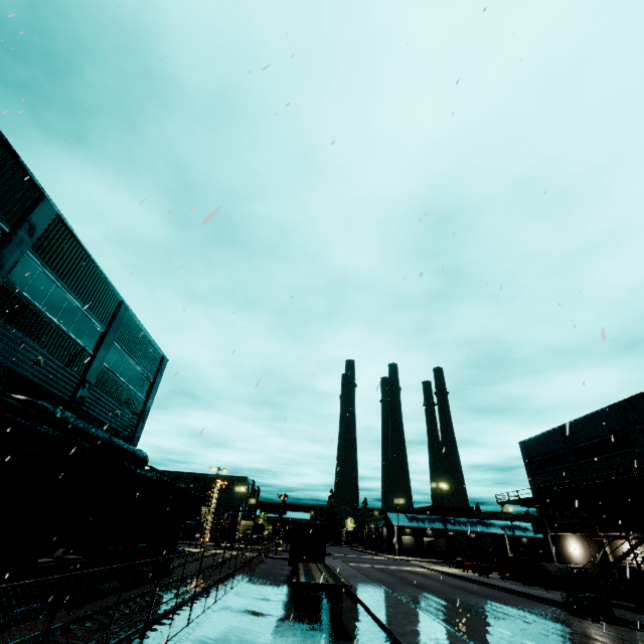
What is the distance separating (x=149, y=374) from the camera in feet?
86.0

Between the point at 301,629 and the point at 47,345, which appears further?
the point at 47,345

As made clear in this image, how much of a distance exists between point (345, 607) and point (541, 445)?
34263 mm

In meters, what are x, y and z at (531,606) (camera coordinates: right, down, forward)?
(13.61, 18.44, 20.89)

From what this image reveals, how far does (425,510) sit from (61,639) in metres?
82.0

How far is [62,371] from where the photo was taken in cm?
1703

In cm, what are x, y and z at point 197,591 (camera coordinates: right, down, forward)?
(-626, 1356, 1622)

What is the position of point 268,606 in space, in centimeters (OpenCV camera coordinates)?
(-271, 1429, 1619)

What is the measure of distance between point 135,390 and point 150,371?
2336 millimetres

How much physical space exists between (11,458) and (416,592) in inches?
1029

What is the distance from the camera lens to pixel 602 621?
17766 millimetres

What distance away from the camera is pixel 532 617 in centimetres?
1744

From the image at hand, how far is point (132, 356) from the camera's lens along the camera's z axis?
77.0 feet

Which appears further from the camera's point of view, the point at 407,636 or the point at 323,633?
the point at 323,633

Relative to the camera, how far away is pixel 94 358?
62.7ft

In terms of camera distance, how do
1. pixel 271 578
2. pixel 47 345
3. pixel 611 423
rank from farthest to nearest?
pixel 611 423 > pixel 271 578 > pixel 47 345

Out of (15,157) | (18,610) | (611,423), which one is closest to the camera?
(18,610)

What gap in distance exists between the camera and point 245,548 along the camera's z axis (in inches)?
2189

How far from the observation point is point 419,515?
74562 millimetres

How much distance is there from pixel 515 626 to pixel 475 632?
10.9 feet

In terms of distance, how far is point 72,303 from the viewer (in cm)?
1748

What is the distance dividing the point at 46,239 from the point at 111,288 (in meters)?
5.36

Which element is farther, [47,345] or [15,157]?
[47,345]
